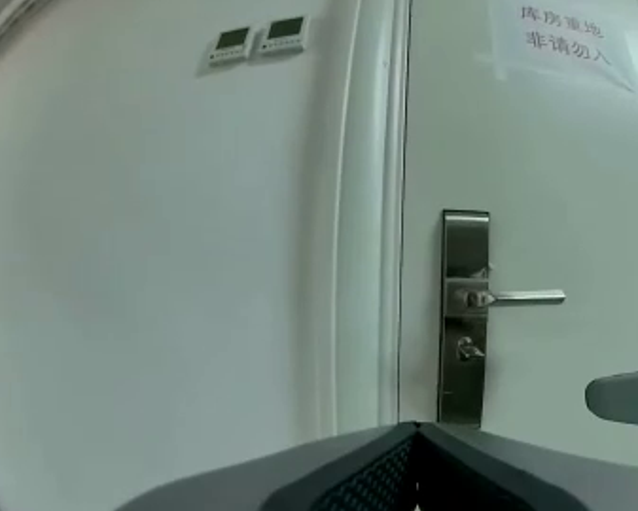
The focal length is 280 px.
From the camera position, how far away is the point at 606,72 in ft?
1.027

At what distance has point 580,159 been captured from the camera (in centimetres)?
32.3

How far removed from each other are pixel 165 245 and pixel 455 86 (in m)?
0.550

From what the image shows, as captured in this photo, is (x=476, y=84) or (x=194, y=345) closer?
(x=476, y=84)

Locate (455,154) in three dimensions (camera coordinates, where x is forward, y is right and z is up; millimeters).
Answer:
(386, 194, 158)

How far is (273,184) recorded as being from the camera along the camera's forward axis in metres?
0.457

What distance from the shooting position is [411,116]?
41.3 centimetres

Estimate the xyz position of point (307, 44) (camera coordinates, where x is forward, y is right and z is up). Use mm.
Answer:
(475, -42, 375)

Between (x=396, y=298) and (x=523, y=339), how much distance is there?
20.2cm

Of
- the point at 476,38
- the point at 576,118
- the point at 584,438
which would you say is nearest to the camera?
the point at 584,438

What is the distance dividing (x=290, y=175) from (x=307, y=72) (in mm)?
188

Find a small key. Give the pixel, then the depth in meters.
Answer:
(466, 349), 0.346 meters

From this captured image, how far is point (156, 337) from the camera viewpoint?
0.503 m

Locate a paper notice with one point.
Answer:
(568, 35)

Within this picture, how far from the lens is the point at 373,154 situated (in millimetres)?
411

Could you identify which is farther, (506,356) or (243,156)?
(243,156)

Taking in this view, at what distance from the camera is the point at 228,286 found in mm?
464

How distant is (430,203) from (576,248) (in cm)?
24.1

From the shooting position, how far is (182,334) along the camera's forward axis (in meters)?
0.485
